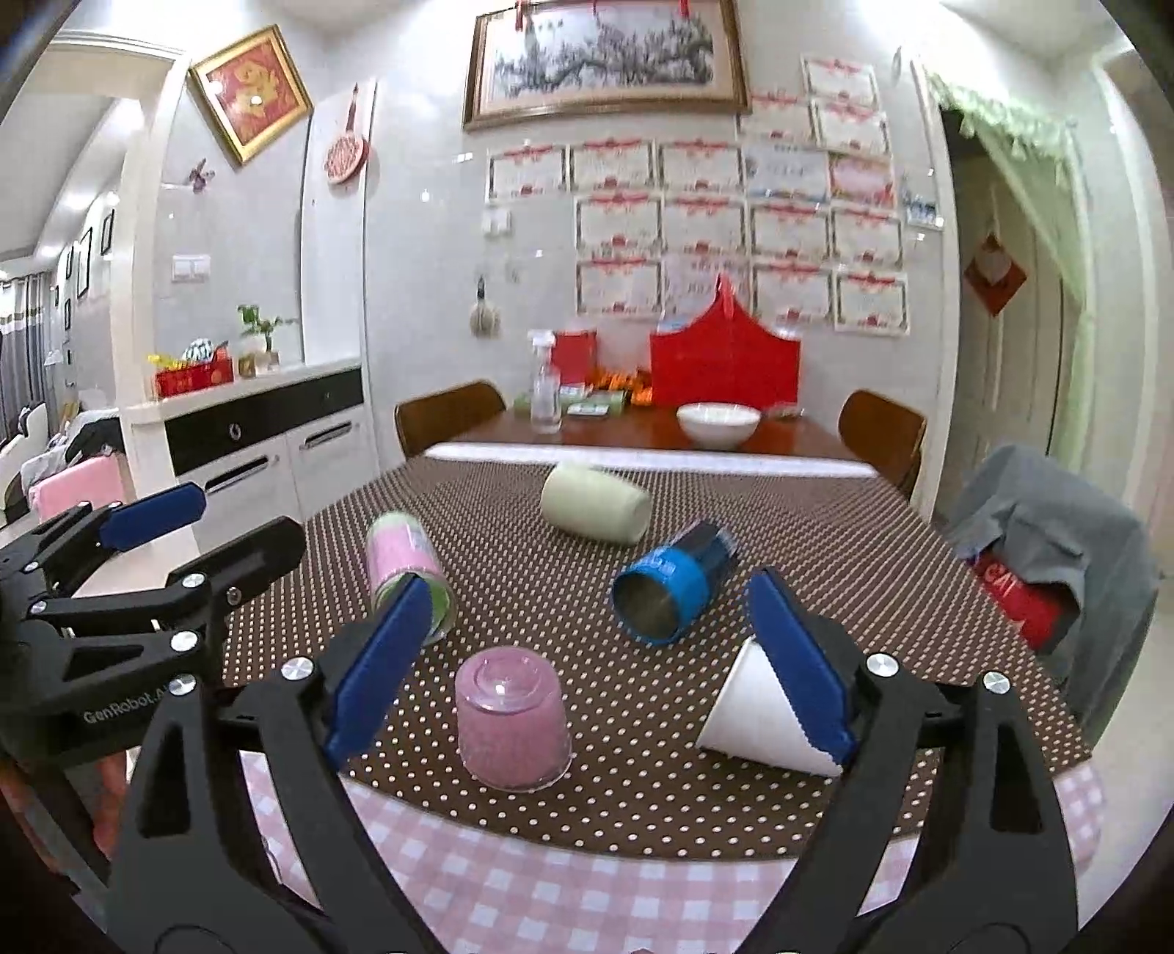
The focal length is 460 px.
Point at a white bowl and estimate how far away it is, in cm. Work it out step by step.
Pixel: (711, 425)
Opposite edges: (679, 424), (755, 428)
Span in pixels = √((755 − 679)² + (428 − 424)²) = 76 px
Physical span ≈ 14.8 cm
Distance = focal length × physical span / span in pixels = 460 × 14.8 / 76 = 89.6 cm
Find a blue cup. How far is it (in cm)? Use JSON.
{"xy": [658, 597], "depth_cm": 34.0}
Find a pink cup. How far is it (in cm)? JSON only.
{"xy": [511, 717], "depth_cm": 19.2}
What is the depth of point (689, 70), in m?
1.059
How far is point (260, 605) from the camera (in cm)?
34.5
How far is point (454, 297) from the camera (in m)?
1.454
